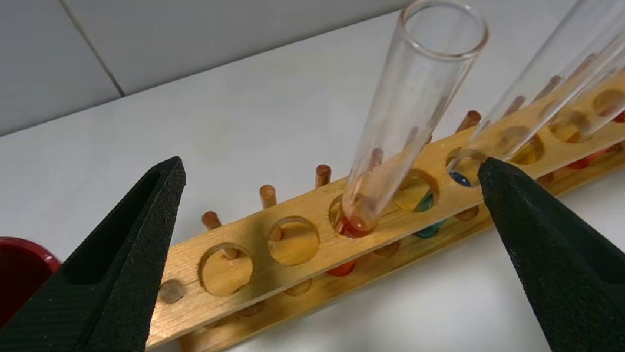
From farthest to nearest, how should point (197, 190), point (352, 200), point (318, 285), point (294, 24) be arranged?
1. point (294, 24)
2. point (197, 190)
3. point (318, 285)
4. point (352, 200)

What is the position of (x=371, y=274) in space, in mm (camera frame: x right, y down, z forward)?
(36, 61, 234)

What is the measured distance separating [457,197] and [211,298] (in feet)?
0.384

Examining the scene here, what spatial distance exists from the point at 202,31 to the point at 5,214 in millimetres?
202

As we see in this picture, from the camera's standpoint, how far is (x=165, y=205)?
0.102 metres

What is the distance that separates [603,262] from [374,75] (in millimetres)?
274

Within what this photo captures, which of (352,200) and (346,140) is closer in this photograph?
(352,200)

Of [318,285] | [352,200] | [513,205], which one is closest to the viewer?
[513,205]

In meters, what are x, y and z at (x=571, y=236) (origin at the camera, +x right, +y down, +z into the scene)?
(0.059, 0.014, 0.087)

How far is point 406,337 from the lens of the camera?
0.227 meters

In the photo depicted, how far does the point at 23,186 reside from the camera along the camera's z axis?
0.281 metres

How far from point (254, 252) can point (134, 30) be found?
214 mm

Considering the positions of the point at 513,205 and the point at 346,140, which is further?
the point at 346,140

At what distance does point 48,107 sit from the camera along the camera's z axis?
30.2 centimetres

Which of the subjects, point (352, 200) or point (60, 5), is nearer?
point (352, 200)

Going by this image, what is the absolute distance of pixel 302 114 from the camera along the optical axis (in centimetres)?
31.3

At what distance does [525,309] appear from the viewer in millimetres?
235

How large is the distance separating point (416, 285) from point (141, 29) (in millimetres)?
268

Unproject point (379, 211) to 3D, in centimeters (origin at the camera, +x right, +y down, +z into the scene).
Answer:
(2.7, 1.5, 15.8)

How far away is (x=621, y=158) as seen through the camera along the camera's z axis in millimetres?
276

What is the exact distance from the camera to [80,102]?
1.023 feet

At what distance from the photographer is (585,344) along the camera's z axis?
2.98 inches

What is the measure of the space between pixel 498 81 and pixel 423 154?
19.5 cm
